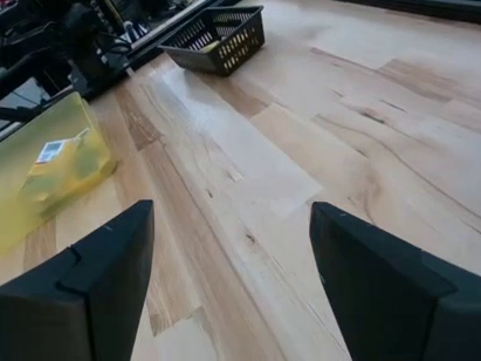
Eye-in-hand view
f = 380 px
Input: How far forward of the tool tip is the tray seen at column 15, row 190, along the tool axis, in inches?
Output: Approx. 12.4in.
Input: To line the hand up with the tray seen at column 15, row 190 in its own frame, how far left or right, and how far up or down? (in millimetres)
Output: The gripper should go 230mm left and 150mm down.
